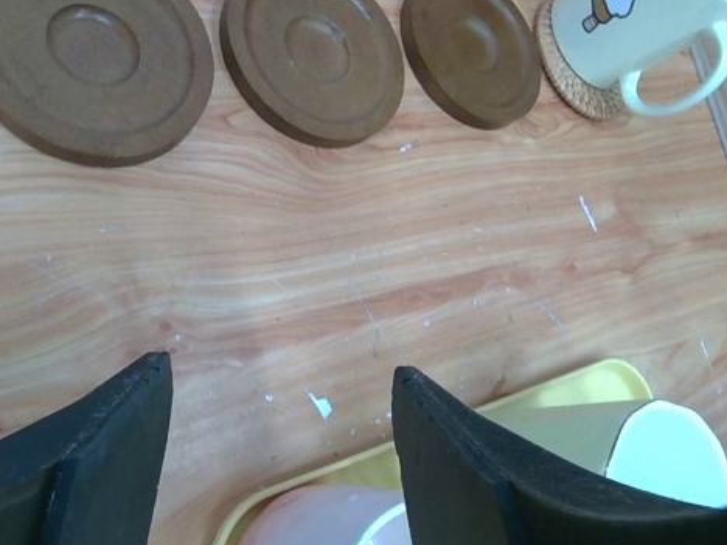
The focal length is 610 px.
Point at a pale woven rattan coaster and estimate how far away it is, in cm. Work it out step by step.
Pixel: (600, 104)
Edge pixels: (536, 26), (612, 119)
Span in the image = sqrt((612 - 536)^2 + (119 - 26)^2) = 120 px
Actual span: about 8.7 cm
Distance = focal length * actual span / span in the image = 610 * 8.7 / 120 = 44.2 cm
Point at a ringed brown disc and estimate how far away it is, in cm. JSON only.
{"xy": [468, 39], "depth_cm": 38.5}
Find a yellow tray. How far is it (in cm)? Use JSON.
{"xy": [609, 381], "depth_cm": 38.0}
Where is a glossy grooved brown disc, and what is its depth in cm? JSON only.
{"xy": [84, 47], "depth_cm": 26.7}
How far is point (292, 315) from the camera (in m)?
0.295
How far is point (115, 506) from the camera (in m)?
0.102
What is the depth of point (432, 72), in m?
0.360
